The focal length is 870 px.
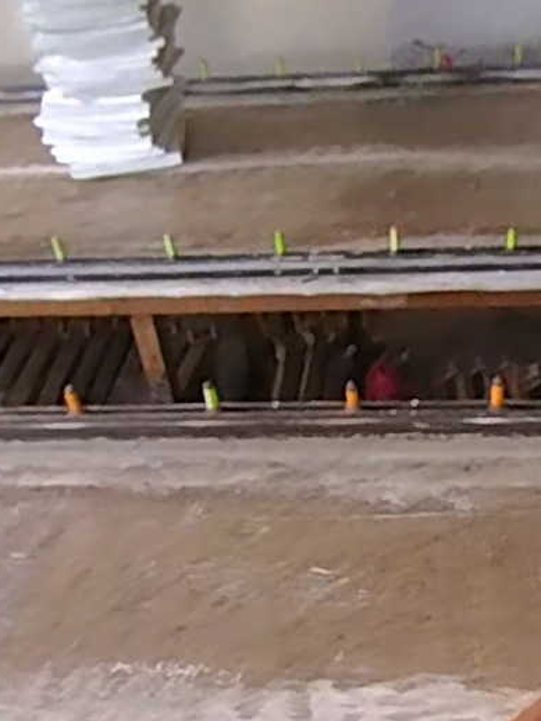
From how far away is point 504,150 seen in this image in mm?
1612

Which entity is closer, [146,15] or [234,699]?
[234,699]

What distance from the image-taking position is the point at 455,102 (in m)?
1.763

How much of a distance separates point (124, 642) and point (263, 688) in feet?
0.516

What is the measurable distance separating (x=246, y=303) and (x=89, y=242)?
12.08 inches

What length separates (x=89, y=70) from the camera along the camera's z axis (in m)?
1.580

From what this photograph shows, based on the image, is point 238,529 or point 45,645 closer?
point 45,645

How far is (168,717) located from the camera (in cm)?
83.5

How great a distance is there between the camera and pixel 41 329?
1923 millimetres

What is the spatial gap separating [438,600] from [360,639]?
3.72 inches

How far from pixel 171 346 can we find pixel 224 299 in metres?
0.541

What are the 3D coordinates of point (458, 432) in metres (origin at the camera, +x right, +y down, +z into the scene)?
(0.237, 0.092, 1.078)

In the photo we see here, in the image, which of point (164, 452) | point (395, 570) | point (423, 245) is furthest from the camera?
point (423, 245)

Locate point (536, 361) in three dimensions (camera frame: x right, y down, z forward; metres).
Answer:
(0.575, 0.003, 1.836)

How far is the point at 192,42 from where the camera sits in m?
1.965

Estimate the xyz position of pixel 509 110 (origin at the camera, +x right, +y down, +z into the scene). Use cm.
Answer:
(47.3, -49.3, 170.5)

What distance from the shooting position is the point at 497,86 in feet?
5.832

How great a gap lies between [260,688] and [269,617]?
8.1 cm

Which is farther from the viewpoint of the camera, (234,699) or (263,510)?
(263,510)

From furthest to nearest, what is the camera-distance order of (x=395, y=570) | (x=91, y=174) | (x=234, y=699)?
(x=91, y=174), (x=395, y=570), (x=234, y=699)

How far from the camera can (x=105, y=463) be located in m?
1.136

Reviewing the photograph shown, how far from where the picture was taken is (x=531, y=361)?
6.037 ft

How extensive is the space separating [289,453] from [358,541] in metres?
0.161
